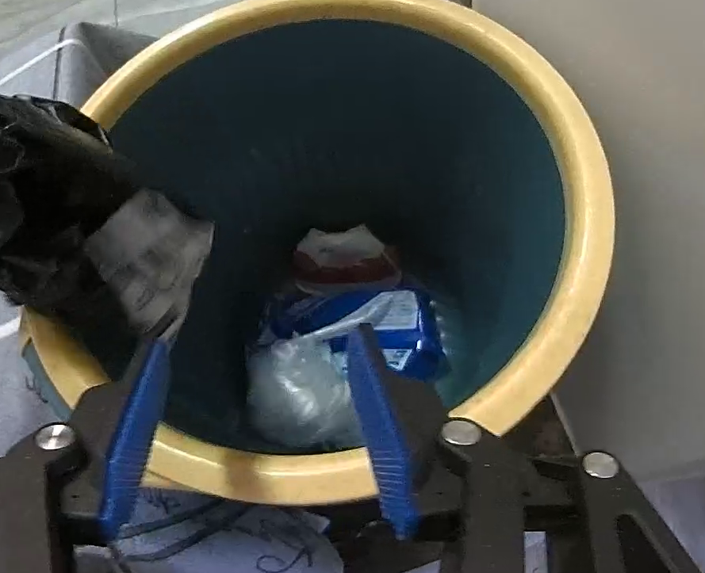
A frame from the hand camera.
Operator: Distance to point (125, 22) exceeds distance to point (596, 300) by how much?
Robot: 54.6 cm
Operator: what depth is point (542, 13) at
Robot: 20.9 cm
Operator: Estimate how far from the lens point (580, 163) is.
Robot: 17.6 cm
